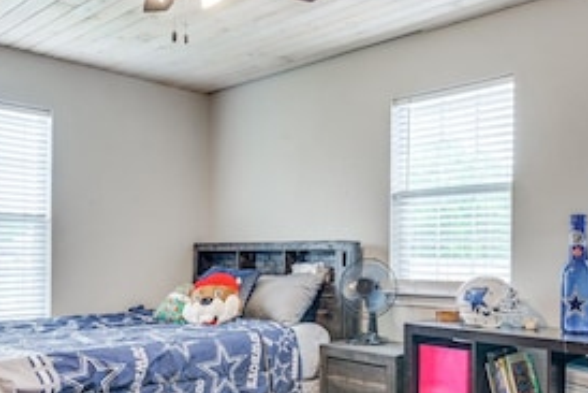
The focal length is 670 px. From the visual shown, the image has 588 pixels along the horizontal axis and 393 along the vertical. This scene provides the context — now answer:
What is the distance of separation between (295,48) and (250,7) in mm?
735

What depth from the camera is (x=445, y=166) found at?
3.63 metres

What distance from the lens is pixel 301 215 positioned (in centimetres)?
440

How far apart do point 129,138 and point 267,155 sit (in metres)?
0.97

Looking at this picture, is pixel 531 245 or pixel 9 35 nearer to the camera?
pixel 531 245

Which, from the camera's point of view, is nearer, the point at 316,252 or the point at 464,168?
the point at 464,168

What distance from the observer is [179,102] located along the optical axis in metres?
5.07

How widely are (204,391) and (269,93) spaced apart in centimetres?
230

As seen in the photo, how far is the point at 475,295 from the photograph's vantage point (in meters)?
3.12

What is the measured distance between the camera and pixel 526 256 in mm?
3228

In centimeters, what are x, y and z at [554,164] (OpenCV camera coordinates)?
(124, -15, 316)

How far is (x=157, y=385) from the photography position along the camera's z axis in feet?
9.83

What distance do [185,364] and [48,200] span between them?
5.80ft

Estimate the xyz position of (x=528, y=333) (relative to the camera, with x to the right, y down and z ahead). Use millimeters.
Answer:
(1011, 594, 2792)

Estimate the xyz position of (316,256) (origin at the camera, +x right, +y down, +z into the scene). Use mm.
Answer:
(145, 389, 4187)

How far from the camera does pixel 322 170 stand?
4.29 meters

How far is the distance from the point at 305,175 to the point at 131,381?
194cm

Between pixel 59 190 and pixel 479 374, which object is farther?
pixel 59 190

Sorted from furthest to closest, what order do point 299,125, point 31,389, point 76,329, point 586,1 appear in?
point 299,125 > point 76,329 > point 586,1 > point 31,389

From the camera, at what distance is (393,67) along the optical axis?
393 cm

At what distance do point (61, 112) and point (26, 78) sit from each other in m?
0.29

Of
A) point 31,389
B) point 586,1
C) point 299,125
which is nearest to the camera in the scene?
point 31,389

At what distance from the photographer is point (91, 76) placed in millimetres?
4571
